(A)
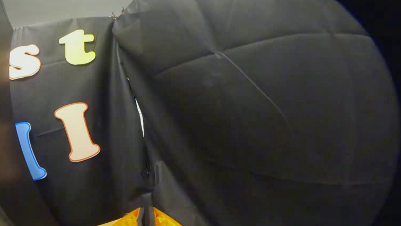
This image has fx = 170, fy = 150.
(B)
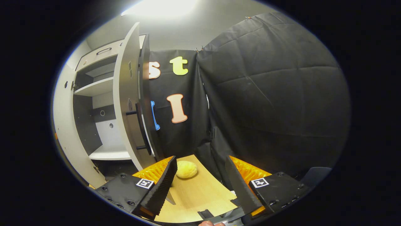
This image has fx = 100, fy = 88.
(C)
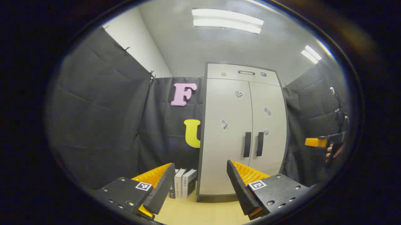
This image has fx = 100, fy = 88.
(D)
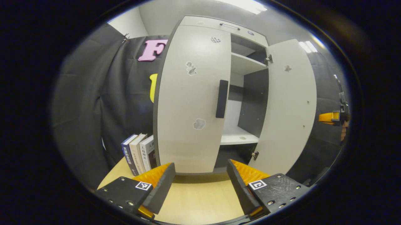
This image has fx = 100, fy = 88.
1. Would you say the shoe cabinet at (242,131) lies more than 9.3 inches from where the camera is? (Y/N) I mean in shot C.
Y
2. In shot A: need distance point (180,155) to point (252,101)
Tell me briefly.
It's about 15.8 inches.
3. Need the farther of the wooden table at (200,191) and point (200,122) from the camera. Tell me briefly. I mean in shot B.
Point (200,122), I'd say.
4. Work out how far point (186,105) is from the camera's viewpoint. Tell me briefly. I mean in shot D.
Close to 13.8 inches.
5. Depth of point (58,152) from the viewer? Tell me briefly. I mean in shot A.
Roughly 21.8 inches from the viewpoint.
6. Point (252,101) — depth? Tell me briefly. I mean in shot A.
I'd estimate 16.5 inches.
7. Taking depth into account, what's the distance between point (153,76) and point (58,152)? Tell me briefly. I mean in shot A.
approx 23.0 inches
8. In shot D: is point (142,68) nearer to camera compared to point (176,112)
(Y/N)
N
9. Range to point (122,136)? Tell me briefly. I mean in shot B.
About 5.6 inches.
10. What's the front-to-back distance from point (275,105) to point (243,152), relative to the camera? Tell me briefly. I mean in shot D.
My estimate is 8.0 inches.
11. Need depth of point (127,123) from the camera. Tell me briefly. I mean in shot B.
Point (127,123) sits about 6.7 inches away.
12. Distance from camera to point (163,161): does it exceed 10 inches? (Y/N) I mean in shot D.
Y
